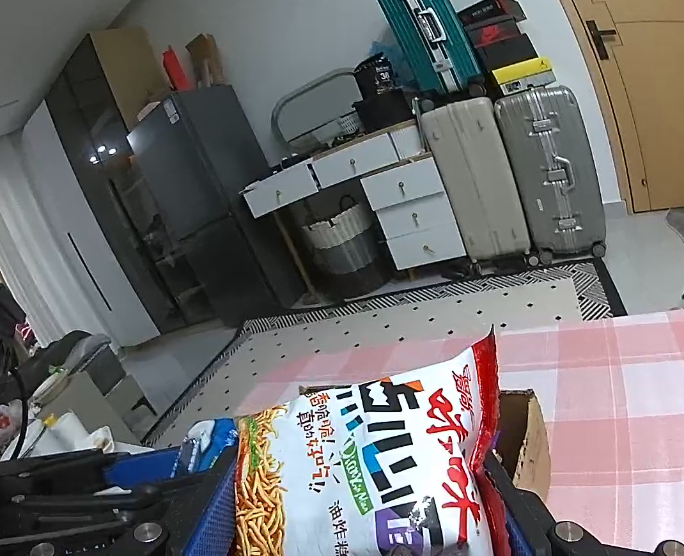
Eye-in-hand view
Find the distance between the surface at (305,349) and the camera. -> 5.7 feet
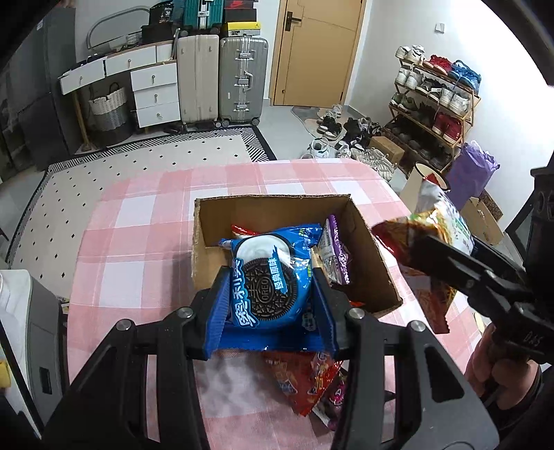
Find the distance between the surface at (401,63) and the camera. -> 3.8 feet
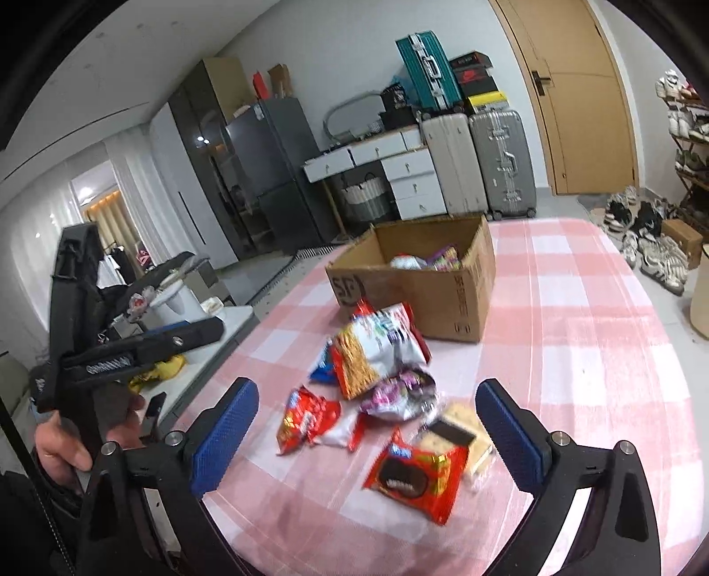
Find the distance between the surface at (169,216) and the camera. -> 9.1 feet
